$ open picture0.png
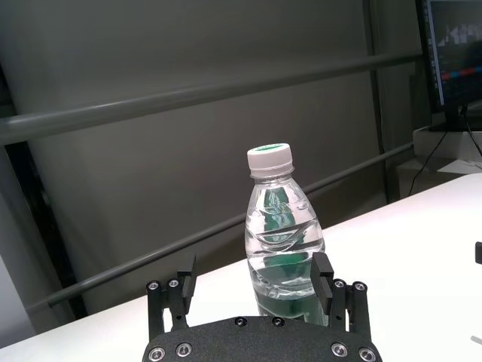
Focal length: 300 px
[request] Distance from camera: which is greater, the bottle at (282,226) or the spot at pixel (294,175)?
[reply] spot at pixel (294,175)
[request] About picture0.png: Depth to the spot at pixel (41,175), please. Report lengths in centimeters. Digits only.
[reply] 69.4
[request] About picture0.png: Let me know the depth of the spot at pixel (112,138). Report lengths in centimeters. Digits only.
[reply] 75.0
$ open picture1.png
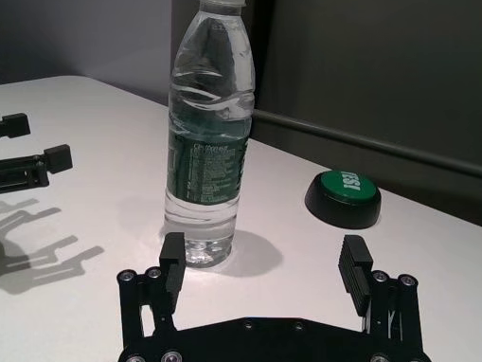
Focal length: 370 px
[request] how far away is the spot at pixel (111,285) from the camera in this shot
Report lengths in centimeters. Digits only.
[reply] 28.8
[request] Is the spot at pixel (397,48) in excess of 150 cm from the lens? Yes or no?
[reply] no
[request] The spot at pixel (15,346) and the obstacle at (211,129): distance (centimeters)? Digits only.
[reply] 18.9
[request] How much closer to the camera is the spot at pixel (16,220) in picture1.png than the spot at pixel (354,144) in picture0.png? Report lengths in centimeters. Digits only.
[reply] 86.1
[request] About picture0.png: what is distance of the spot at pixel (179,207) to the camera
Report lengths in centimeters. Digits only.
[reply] 85.9
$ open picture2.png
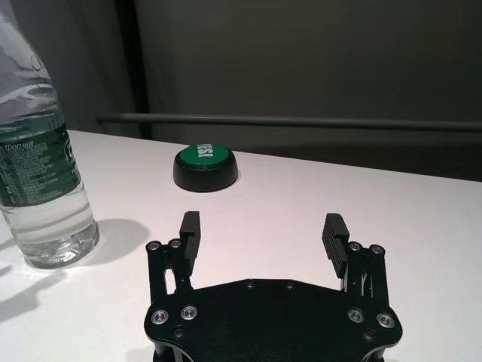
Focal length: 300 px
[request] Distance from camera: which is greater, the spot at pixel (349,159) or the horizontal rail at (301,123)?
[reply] spot at pixel (349,159)
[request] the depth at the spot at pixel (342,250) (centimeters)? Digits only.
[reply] 14.0
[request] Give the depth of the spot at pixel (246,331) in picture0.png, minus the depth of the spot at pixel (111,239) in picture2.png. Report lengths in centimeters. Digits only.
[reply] -18.3
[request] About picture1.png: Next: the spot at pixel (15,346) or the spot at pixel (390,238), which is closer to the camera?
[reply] spot at pixel (15,346)
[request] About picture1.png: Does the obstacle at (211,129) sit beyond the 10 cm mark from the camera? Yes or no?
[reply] yes
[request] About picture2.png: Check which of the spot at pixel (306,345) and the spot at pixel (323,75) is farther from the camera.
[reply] spot at pixel (323,75)
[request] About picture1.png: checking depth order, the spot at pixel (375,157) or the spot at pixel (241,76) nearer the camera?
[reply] spot at pixel (241,76)
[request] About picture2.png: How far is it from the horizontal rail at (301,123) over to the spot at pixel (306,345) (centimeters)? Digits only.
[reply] 64.7
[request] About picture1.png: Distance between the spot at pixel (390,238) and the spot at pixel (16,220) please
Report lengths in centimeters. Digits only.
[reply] 36.6
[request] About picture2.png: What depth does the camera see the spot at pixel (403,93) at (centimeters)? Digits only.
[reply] 75.5
